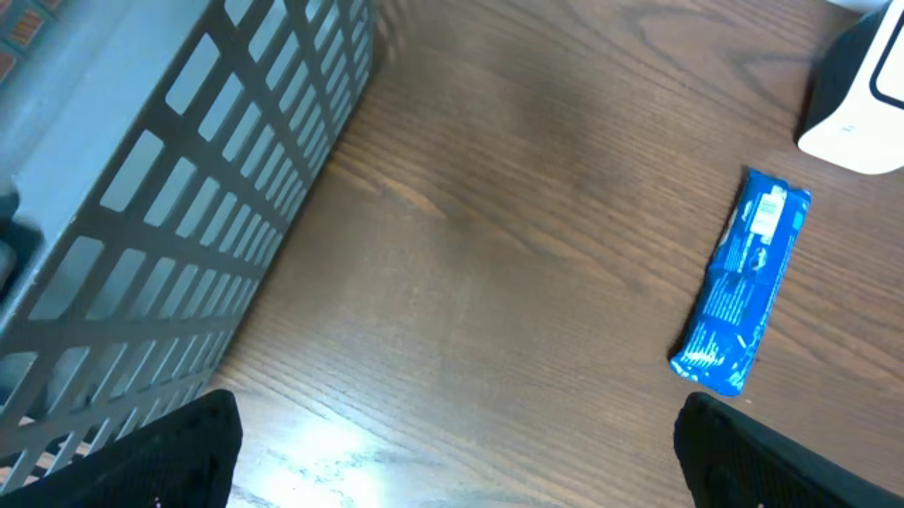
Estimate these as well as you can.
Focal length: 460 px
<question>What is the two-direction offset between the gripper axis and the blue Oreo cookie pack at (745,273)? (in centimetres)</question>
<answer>Right 23.7 centimetres, down 10.4 centimetres.</answer>
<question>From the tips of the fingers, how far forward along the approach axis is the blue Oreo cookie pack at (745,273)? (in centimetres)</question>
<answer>Roughly 25.7 centimetres.</answer>
